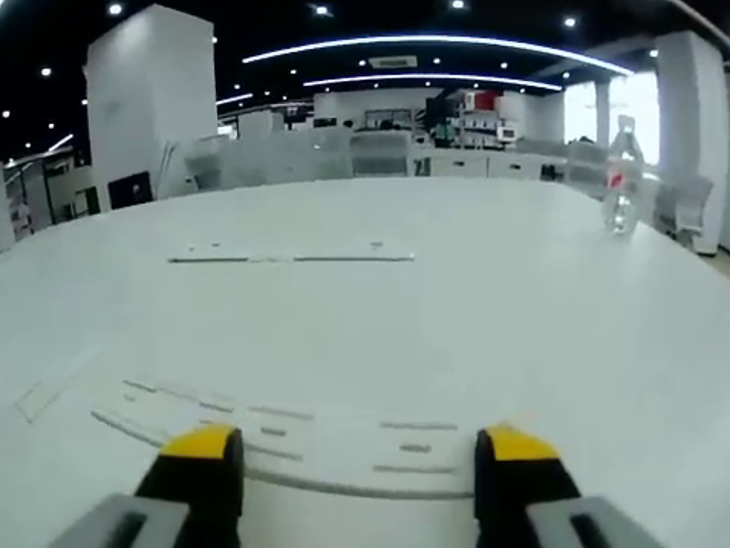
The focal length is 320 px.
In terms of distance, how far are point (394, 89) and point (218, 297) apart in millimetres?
6061

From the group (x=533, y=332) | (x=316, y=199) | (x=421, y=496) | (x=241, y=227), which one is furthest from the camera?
(x=316, y=199)

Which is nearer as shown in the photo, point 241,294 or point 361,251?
point 241,294

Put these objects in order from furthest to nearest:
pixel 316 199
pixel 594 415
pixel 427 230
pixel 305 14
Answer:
pixel 305 14 > pixel 316 199 > pixel 427 230 > pixel 594 415

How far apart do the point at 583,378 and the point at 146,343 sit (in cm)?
28.4

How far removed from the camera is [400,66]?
4865 millimetres

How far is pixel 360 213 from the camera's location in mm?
488

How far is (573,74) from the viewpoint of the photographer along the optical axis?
4.368 metres

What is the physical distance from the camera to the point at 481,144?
5.658 meters

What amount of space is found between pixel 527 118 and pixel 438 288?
6.643m

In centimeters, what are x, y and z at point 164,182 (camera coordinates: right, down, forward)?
(-159.6, -73.6, 213.9)

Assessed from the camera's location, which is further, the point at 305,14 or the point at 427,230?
the point at 305,14

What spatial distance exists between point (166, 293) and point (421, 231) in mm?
296

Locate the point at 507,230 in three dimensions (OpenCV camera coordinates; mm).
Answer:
(186, -57, 390)

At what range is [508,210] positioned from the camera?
48.2cm

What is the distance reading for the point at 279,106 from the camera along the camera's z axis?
489.7cm

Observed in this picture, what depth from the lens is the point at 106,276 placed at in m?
0.323

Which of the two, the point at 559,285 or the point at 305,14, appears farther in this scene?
the point at 305,14

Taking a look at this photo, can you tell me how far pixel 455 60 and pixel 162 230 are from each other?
6.124m

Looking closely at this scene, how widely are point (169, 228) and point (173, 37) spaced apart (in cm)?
280.0

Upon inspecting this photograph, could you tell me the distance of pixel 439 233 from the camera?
381mm

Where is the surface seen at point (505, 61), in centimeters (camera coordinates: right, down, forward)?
(263.0, -391.7, 458.5)

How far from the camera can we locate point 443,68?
16.173 ft
